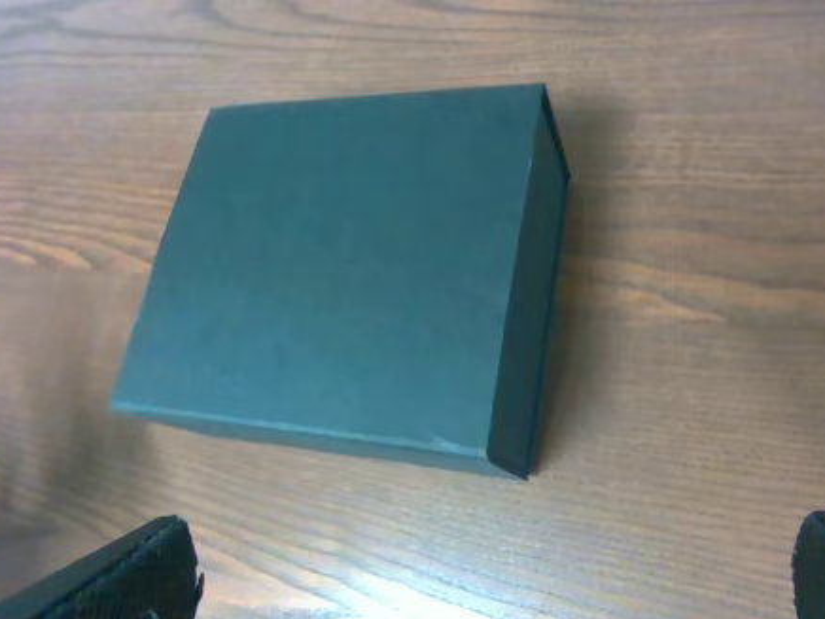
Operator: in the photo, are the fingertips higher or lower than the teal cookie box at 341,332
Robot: The fingertips are lower in the photo.
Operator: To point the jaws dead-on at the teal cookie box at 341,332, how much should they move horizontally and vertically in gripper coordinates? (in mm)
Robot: Aligning the claw with the teal cookie box at 341,332 in the gripper's frame takes 66 mm left and 42 mm down.
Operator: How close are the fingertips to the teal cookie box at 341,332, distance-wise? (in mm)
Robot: The teal cookie box at 341,332 is located 199 mm from the end effector's fingertips.
